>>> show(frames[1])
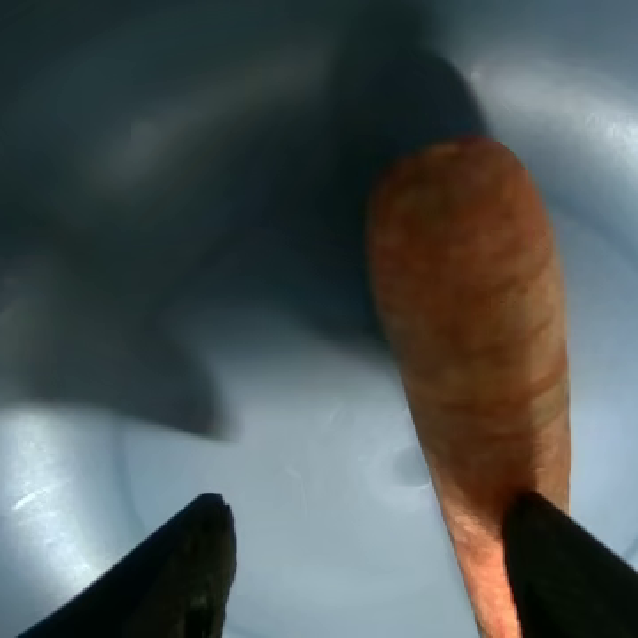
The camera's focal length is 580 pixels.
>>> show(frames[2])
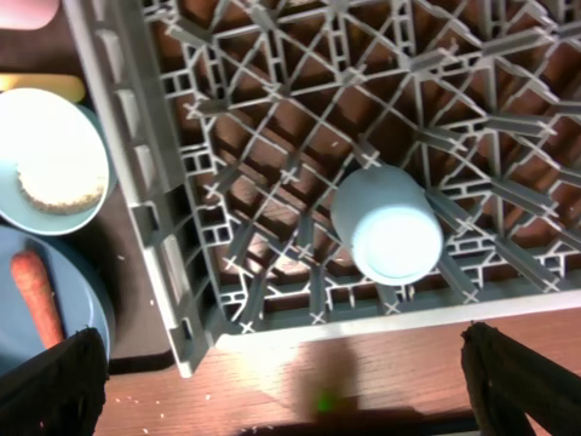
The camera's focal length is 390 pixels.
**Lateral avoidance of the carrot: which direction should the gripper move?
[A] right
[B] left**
[A] right

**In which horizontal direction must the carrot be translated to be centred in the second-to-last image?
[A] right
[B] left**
[B] left

